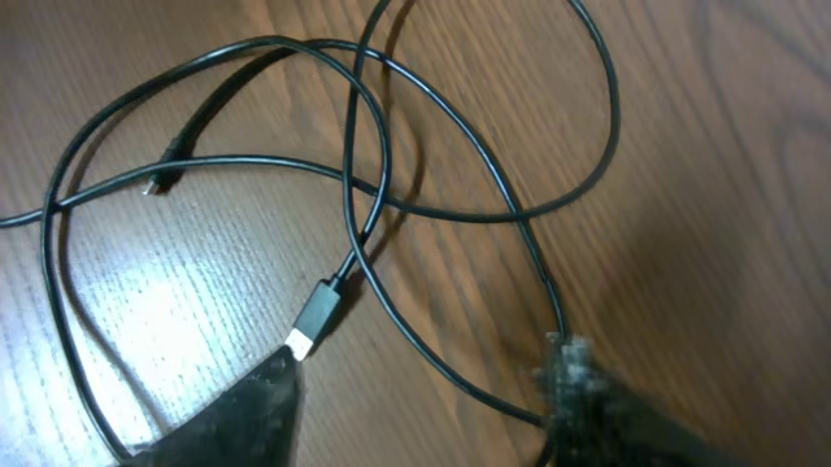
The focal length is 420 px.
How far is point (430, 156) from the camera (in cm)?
22.4
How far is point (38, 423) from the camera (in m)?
0.197
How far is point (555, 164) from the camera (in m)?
0.228
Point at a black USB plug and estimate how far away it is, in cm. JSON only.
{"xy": [318, 311], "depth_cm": 20.1}
